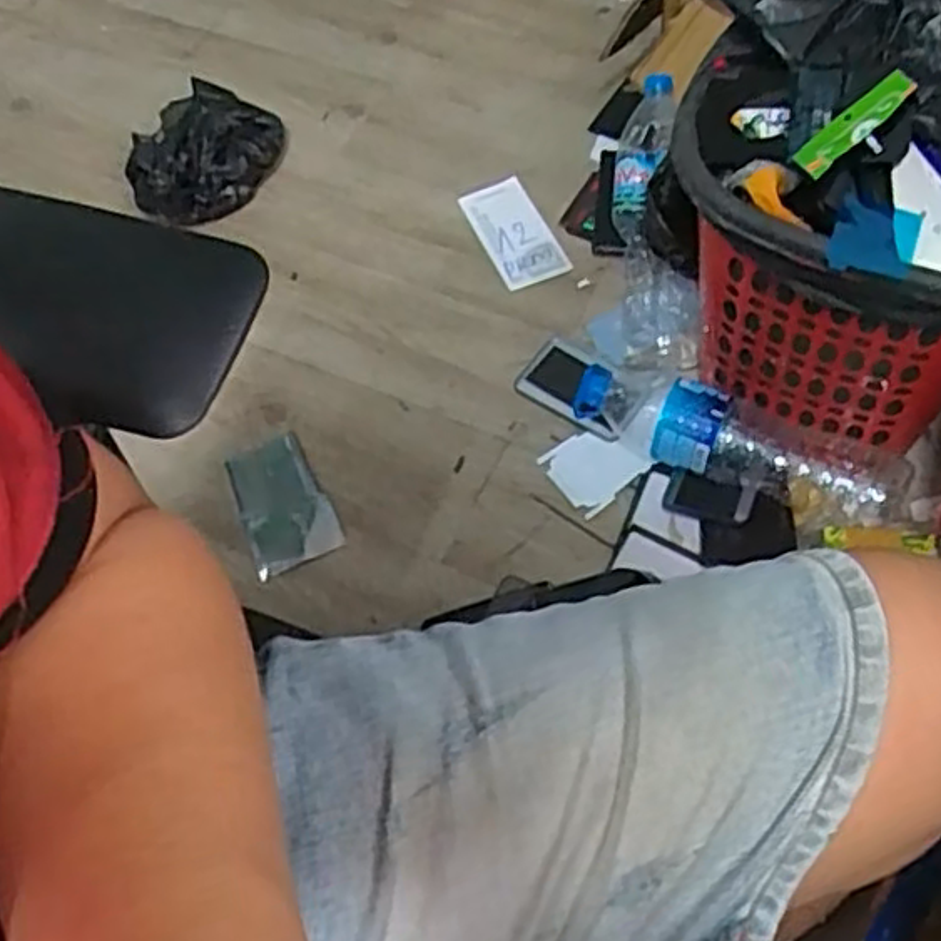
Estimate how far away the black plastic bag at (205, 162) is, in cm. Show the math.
Endpoints: (144, 215), (257, 105)
True span ≈ 20.0 cm
Span in pixels = sqrt((257 - 144)^2 + (215 - 105)^2) = 158 px
Focal length ≈ 1010 px
Depth = focal length * true span / span in pixels = 1010 * 20.0 / 158 = 127.8 cm
